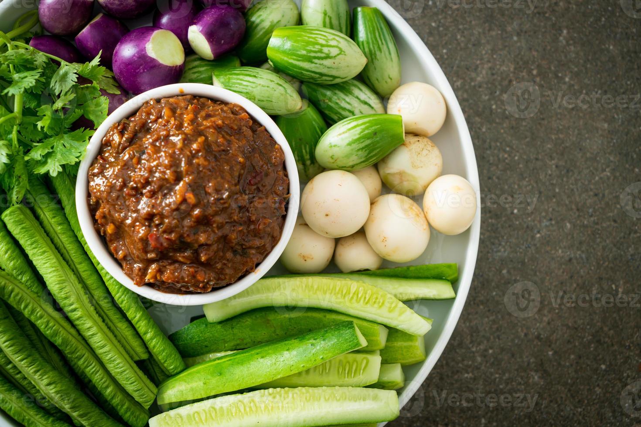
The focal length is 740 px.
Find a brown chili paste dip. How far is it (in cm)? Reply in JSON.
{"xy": [188, 193], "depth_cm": 31.2}
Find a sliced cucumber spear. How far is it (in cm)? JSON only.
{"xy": [322, 297], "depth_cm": 37.4}
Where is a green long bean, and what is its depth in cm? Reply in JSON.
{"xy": [120, 291], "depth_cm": 35.9}
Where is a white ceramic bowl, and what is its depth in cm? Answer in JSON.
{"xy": [97, 237], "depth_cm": 33.5}
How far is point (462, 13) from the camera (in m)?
0.481
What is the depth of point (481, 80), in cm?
48.3
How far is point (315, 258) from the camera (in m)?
0.385
